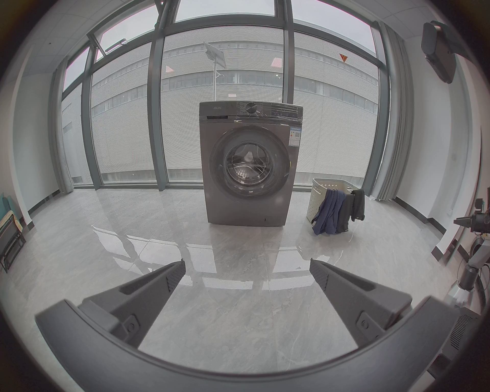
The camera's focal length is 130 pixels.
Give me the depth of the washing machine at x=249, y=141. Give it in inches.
28.3 in
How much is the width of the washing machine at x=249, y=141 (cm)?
57.5 cm
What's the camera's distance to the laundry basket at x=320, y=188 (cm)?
86.9 cm
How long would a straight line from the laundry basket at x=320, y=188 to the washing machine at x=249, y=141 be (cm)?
59.5 cm
